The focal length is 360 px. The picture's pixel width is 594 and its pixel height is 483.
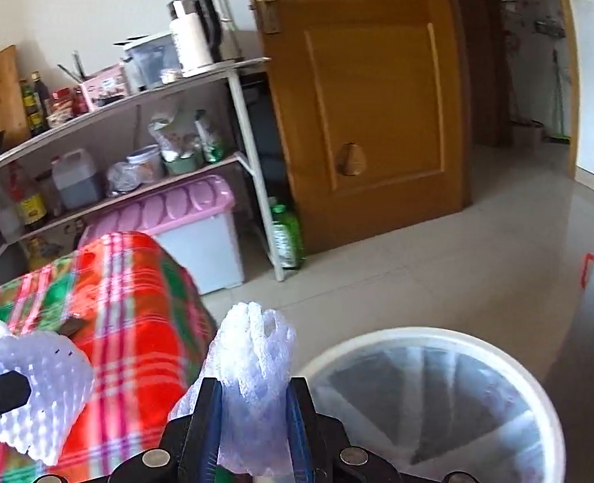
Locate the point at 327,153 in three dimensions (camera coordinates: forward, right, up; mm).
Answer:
(1200, 107, 303)

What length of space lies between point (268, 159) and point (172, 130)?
1.152 ft

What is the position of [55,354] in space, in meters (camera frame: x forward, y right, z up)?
(0.140, -0.119, -0.052)

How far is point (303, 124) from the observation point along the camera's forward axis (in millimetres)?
1134

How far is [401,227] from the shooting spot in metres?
1.421

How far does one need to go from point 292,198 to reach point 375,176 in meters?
0.320

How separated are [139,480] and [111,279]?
38.7 centimetres

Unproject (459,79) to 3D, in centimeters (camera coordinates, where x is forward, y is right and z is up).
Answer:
(121.9, 65.9, 66.7)

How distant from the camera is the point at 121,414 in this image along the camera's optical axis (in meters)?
0.214

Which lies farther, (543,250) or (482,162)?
(482,162)

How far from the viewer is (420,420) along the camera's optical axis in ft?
1.122

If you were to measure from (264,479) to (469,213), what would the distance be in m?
1.554

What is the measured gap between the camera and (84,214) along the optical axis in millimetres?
1202

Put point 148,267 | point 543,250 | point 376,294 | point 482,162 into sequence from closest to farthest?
point 148,267
point 376,294
point 543,250
point 482,162

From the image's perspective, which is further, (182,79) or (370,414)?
(182,79)

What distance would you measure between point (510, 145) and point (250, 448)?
3017 mm

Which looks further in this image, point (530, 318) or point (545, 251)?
point (545, 251)

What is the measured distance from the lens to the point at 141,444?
19.1cm

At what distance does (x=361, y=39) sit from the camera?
3.473ft

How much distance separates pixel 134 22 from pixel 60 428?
1429mm

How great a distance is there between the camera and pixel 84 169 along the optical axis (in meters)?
1.097

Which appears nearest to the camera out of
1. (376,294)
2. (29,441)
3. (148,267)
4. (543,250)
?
(29,441)

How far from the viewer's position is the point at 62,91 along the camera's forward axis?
41.12 inches
